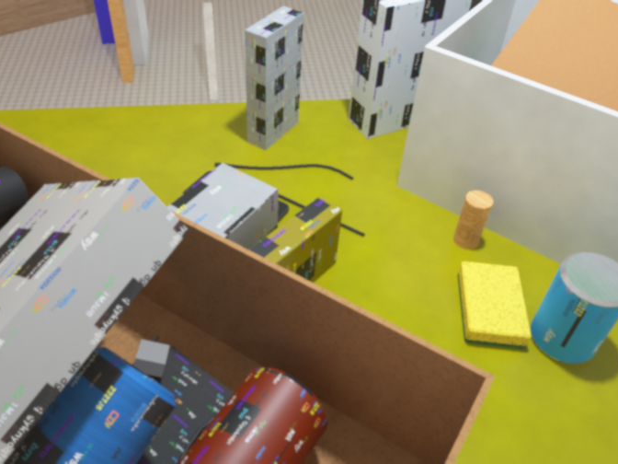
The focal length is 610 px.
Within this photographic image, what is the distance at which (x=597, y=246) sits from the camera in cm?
74.5

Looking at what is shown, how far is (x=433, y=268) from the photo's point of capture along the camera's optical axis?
77.5 cm

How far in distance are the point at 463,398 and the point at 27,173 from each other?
0.529m

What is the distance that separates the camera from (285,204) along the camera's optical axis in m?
0.833

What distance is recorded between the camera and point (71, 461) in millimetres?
435

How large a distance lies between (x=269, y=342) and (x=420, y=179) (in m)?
0.360

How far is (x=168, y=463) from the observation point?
559 millimetres

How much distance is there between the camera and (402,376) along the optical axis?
525mm

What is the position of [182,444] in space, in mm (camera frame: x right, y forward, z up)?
(-120, 573, -201)

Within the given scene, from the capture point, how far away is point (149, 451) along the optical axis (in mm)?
566

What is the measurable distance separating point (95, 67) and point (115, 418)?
250.2 centimetres

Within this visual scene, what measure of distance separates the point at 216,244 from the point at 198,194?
0.157m

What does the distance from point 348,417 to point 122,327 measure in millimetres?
271

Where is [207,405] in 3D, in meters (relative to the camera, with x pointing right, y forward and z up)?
(-0.101, 0.603, -0.173)

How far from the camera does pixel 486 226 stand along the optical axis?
2.726ft

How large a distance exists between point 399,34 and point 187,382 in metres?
0.552

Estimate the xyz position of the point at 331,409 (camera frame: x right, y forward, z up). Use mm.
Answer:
(23, 624, -182)

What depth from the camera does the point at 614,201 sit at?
0.699 metres
